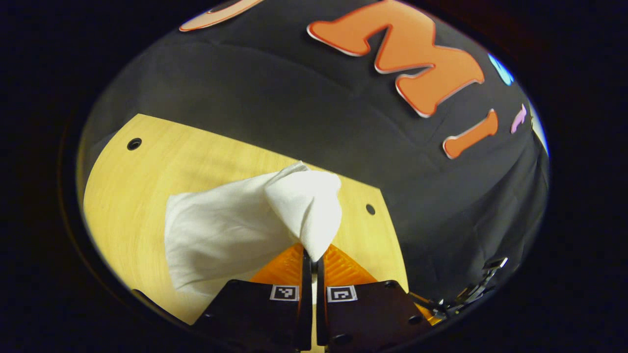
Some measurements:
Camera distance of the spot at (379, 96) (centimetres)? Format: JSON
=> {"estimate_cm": 29.3}
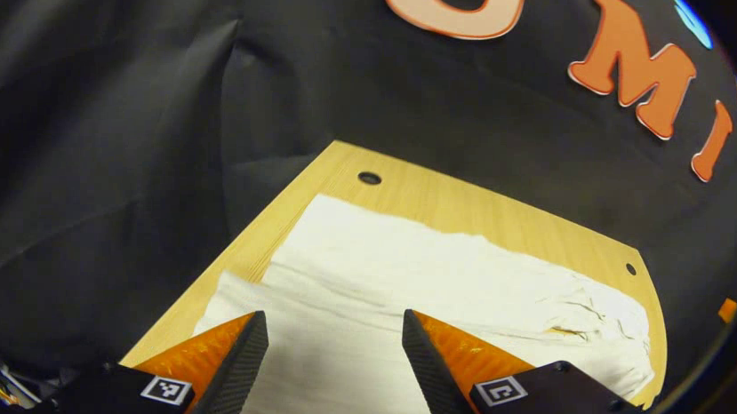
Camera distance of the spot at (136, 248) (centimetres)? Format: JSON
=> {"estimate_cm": 57.7}
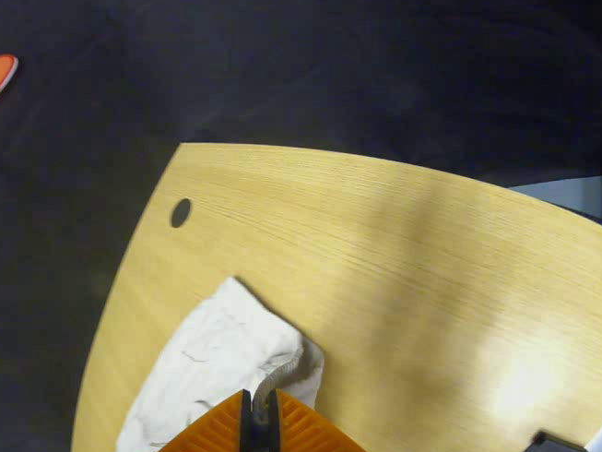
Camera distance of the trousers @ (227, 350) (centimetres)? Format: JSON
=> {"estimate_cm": 29.2}
